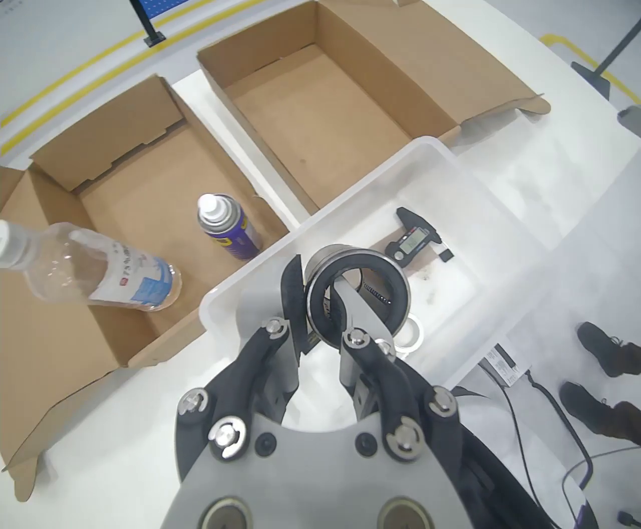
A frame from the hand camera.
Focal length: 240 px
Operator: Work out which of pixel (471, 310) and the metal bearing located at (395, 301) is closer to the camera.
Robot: The metal bearing located at (395, 301).
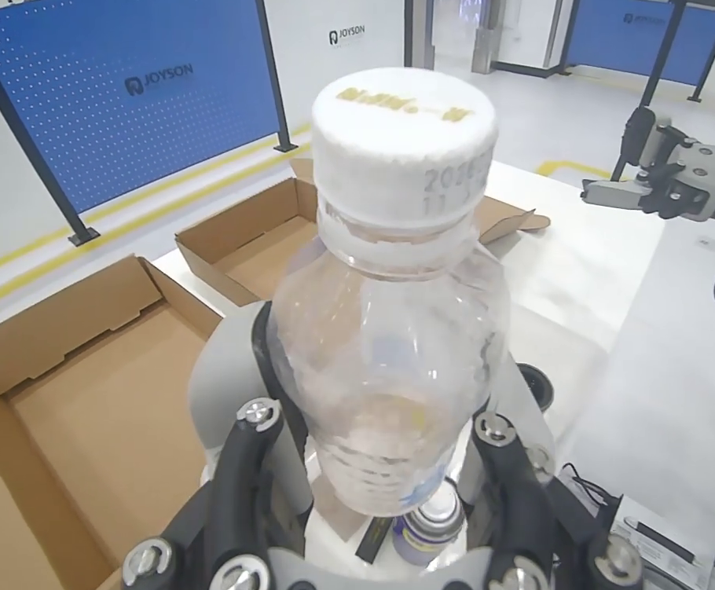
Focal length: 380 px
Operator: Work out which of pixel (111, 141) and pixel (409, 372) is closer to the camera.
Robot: Pixel (409, 372).
